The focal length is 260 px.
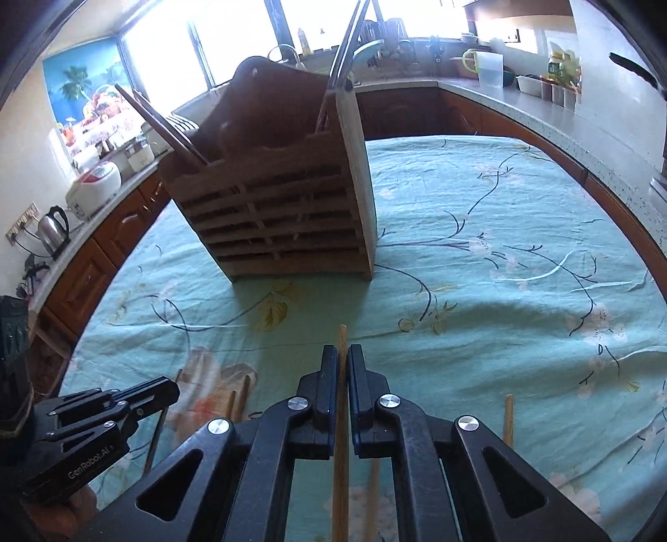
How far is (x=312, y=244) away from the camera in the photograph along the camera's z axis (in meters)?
0.171

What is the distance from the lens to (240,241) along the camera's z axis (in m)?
0.181

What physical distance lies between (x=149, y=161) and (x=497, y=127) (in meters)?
1.606

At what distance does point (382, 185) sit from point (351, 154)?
0.156m

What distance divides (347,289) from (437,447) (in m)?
0.132

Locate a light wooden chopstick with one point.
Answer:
(342, 338)

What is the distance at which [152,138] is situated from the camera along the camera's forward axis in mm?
1092

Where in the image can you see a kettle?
[52, 227]

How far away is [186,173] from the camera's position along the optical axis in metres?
0.152

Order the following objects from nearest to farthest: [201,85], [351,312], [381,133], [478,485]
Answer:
[478,485] → [351,312] → [381,133] → [201,85]

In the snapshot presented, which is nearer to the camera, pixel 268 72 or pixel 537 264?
pixel 268 72

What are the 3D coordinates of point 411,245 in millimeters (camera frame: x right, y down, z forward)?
(58, -32, 198)

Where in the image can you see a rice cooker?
(94, 188)

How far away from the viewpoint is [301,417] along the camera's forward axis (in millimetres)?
73

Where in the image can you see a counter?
(542, 113)

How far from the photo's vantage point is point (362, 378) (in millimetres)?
93

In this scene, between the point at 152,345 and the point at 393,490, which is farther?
the point at 152,345

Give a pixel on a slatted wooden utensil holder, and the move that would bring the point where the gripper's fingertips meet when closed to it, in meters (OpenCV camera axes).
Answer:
(284, 221), offset (-0.036, -0.078, 0.030)

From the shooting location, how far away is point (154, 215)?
0.957 m

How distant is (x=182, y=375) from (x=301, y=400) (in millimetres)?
139

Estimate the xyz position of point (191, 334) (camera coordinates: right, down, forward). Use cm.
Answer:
(-12.3, 4.1, 18.7)

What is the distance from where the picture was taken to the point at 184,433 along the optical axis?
13.0 cm
